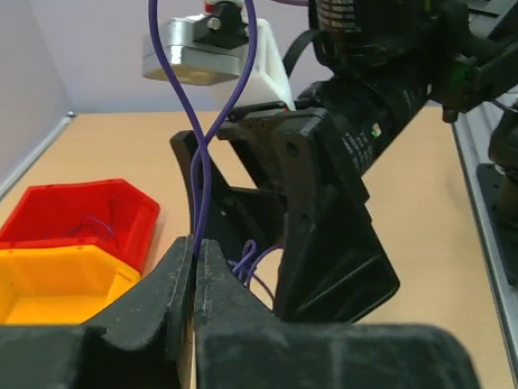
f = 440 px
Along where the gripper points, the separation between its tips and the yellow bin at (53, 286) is 17 centimetres.
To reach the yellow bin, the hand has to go left.
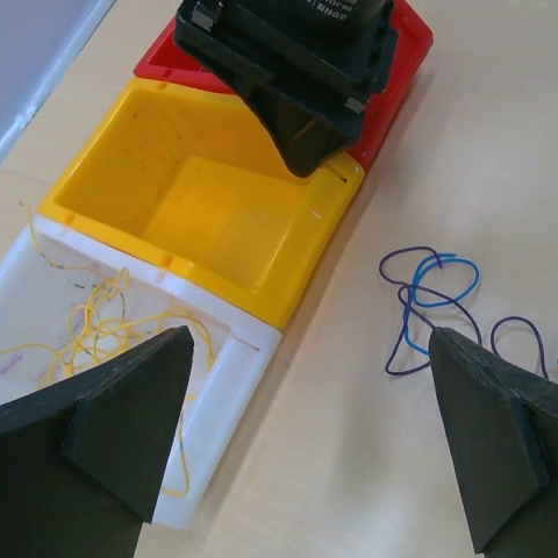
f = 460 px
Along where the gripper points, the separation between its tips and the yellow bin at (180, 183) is 22 centimetres.
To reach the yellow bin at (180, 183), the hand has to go left.
